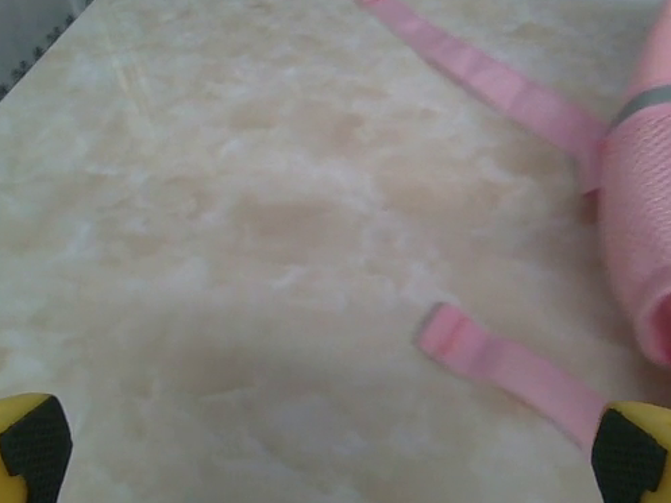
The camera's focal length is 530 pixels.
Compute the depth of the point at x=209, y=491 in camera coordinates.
About 20.1 cm.

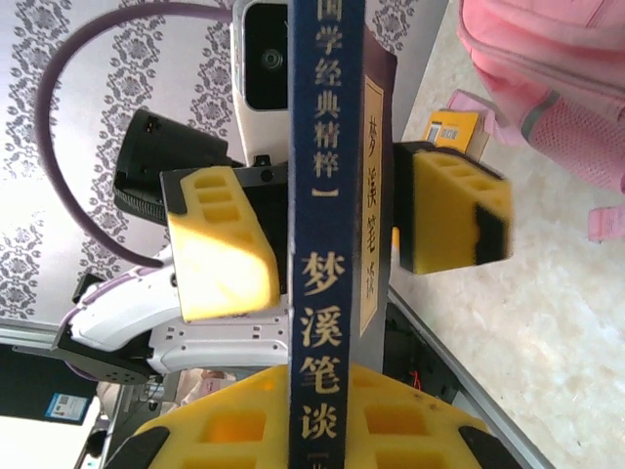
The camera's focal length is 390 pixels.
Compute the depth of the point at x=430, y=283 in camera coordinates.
About 51.7 cm.

